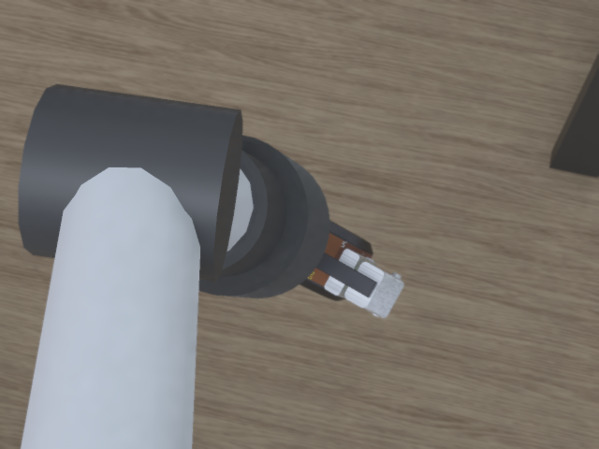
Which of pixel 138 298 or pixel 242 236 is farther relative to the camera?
pixel 242 236

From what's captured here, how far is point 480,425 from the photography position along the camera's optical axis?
5.412 feet

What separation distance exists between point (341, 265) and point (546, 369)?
123.8 cm

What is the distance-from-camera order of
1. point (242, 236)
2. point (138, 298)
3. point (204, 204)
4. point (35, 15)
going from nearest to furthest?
point (138, 298), point (204, 204), point (242, 236), point (35, 15)

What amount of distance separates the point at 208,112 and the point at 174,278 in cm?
6.3

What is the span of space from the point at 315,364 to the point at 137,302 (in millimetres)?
1397

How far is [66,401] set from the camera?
0.274 metres

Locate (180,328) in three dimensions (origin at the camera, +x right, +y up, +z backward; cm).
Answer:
(-3.2, -2.8, -30.3)

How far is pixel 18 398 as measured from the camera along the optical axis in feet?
5.396

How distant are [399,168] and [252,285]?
137.7 centimetres

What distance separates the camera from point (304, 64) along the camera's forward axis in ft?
6.262

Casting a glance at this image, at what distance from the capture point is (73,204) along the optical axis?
336 mm

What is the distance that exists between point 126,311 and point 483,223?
5.032 feet

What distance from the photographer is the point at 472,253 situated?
5.800ft

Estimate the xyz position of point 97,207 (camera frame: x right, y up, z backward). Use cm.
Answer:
(-5.8, 0.5, -32.6)

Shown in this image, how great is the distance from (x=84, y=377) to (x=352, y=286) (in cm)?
25.1

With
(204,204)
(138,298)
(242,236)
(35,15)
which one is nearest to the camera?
(138,298)

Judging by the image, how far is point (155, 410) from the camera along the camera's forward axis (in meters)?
0.276

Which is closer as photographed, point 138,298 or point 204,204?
point 138,298

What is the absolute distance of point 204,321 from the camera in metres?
1.705

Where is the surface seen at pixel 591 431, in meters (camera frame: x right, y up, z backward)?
(0.427, -0.303, -1.651)

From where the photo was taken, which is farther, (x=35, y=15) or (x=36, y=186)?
(x=35, y=15)

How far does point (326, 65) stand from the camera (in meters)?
1.909
